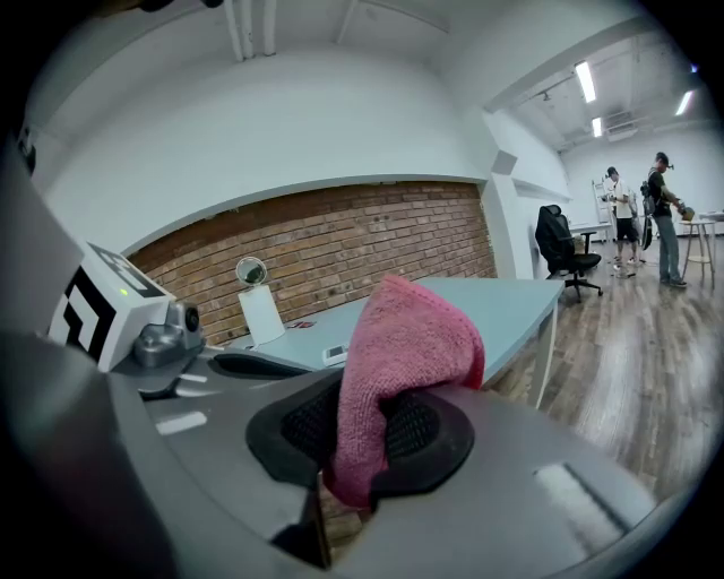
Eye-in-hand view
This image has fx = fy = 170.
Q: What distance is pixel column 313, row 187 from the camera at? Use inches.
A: Around 31.7in.
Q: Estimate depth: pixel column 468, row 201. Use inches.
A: Around 48.9in.
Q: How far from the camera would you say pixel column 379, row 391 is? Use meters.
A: Around 0.076m.
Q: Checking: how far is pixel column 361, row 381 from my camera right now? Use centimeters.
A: Around 8.1cm.
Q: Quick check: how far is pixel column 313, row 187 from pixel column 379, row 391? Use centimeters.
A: Around 96.1cm.
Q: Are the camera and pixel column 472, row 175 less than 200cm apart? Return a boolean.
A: True
